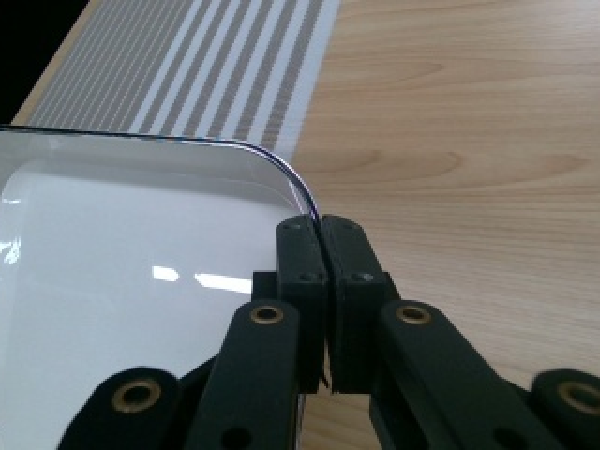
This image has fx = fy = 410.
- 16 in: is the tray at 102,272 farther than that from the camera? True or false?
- false
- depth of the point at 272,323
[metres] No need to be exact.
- 0.07 m
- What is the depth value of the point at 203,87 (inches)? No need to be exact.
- 12 in
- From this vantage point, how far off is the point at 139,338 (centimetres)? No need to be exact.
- 15 cm
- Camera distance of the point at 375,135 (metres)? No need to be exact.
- 0.23 m
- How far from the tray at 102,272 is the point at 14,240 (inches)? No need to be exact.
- 2 in
